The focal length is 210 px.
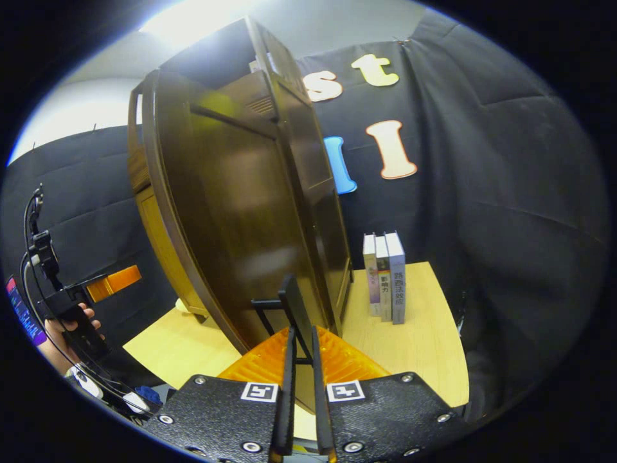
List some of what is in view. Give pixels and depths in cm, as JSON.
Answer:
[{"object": "light wooden floor", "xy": [424, 334], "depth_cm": 16.8}]

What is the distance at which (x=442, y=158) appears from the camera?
0.383m

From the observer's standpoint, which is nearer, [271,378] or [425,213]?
[271,378]

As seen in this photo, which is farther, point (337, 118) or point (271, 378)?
point (337, 118)

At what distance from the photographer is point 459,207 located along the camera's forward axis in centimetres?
41.2

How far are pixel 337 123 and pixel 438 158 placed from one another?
25.1 cm

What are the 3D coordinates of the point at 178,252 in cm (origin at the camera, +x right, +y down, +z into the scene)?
(-7.4, 1.3, 10.1)

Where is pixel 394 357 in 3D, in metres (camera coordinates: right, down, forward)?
(0.086, 0.139, 0.154)

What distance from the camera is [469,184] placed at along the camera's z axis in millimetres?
398

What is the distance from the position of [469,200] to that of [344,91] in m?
0.430

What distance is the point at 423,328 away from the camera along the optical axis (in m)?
0.178

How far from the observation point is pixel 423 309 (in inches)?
8.23

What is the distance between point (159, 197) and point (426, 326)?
0.894 feet

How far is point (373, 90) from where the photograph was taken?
1.150 ft

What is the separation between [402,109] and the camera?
357 mm

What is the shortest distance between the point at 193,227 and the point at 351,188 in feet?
1.225

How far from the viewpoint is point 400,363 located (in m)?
0.144

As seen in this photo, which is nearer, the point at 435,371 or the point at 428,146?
the point at 435,371
